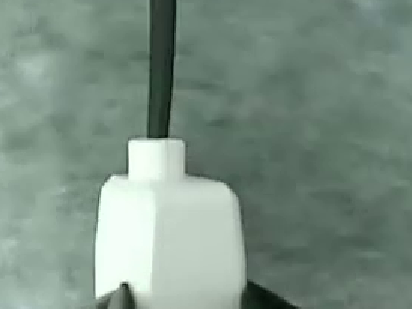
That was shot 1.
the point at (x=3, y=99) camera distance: 14 cm.
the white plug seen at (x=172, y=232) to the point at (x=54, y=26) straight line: 5 cm.
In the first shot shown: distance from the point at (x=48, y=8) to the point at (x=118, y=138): 3 cm.
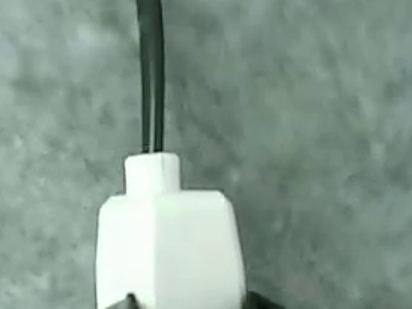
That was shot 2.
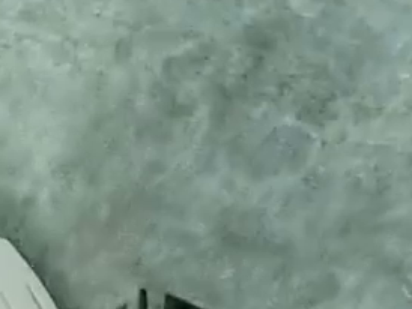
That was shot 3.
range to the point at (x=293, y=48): 15 cm.
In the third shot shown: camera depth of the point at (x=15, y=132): 16 cm.
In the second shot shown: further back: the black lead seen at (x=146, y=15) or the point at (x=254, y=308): The black lead seen at (x=146, y=15).
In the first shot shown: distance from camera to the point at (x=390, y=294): 13 cm.
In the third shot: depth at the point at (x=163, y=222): 15 cm.
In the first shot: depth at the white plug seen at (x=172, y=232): 12 cm.
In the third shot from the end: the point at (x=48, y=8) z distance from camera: 14 cm.
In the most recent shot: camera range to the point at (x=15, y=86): 16 cm.
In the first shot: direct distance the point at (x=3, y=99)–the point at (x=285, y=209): 6 cm.
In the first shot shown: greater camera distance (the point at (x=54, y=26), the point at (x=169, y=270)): The point at (x=54, y=26).
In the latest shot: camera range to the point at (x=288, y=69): 15 cm.
